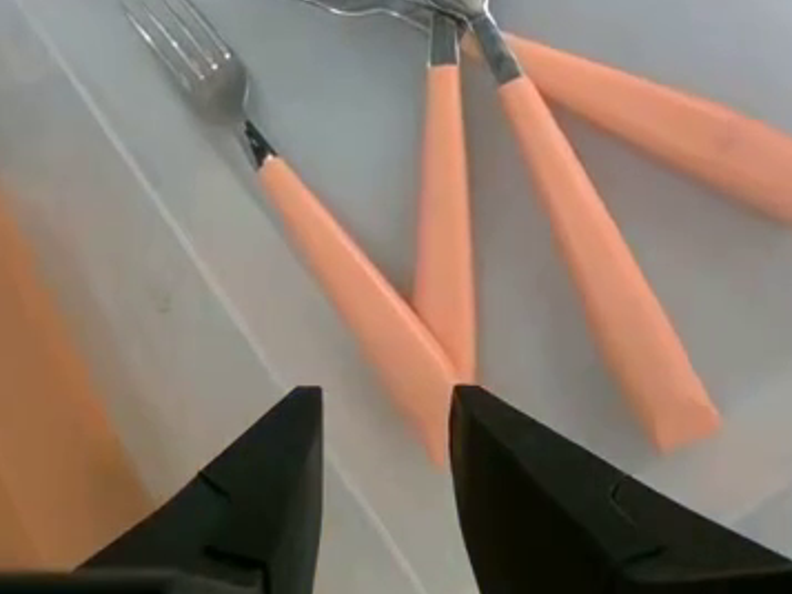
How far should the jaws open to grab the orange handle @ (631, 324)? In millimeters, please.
17 mm

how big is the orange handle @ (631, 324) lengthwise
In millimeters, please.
111 mm

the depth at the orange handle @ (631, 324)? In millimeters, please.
198 mm

